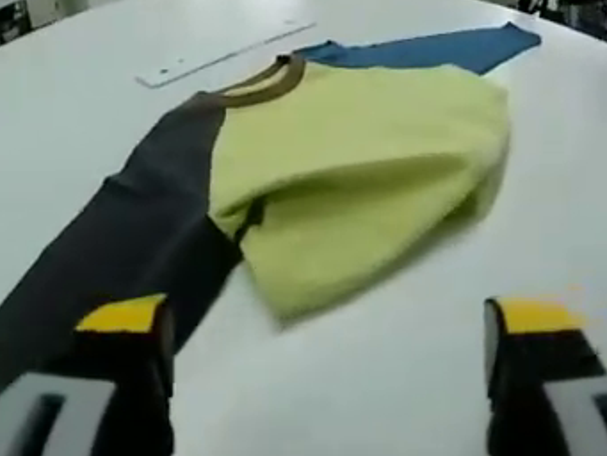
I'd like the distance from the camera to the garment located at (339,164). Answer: The depth is 23 cm.
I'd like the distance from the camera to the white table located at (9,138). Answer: The depth is 33 cm.
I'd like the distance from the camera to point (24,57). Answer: The depth is 51 cm.
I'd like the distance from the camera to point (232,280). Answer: The depth is 22 cm.
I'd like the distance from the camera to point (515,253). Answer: The depth is 23 cm.
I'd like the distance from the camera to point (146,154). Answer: The depth is 29 cm.
